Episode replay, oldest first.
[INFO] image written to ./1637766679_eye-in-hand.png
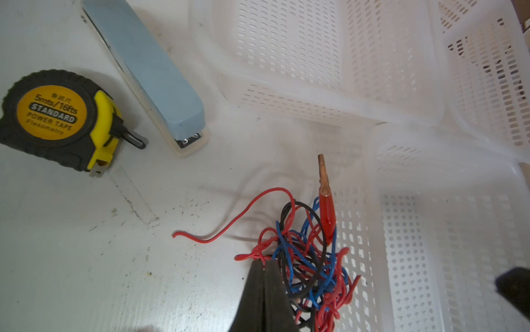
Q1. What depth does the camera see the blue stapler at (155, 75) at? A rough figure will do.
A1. Approximately 149 millimetres

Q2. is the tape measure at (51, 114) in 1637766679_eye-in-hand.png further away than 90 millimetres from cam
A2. Yes

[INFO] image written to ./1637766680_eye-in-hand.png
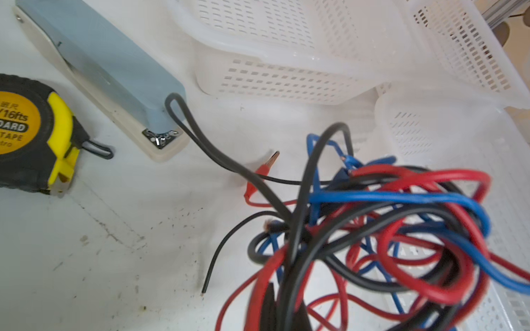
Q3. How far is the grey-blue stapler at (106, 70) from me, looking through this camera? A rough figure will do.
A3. Approximately 168 millimetres

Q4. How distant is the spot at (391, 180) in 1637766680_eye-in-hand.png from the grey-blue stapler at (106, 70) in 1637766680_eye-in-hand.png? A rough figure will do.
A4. Approximately 187 millimetres

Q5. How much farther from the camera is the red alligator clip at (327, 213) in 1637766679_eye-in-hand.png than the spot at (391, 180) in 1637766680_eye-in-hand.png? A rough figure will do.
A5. 73 millimetres

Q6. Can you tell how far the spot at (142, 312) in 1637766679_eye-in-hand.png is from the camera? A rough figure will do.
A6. Approximately 165 millimetres

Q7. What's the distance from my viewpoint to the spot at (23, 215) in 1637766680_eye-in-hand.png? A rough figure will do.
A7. Approximately 173 millimetres

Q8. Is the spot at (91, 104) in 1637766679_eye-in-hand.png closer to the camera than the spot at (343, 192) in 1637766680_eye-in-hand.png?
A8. No

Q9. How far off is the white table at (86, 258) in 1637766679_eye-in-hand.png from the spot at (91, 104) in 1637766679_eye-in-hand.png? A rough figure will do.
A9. Approximately 122 millimetres

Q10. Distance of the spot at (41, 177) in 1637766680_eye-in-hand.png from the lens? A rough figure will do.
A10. Approximately 158 millimetres

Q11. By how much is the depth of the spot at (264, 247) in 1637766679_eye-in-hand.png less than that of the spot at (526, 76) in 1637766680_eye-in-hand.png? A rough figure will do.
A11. 352 millimetres

